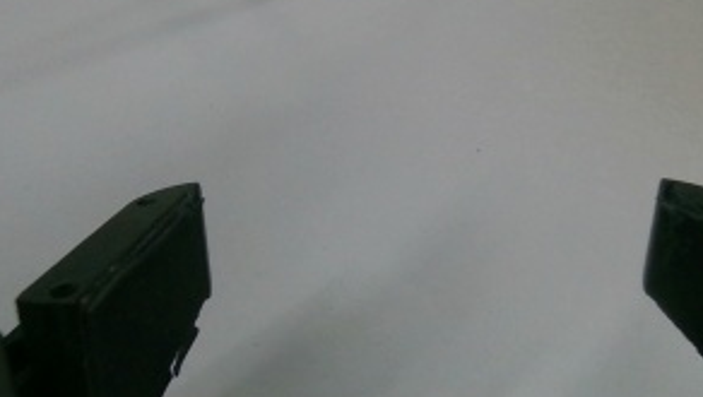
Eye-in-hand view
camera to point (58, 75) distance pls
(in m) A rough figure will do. Looks like 0.18 meters.
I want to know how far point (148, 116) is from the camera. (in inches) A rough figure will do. Around 7 inches.
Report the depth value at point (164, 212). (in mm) Point (164, 212) sits about 83 millimeters away.
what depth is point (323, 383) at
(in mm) Depth: 131 millimeters.
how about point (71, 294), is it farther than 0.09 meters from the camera No
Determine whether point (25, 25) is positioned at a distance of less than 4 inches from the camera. No
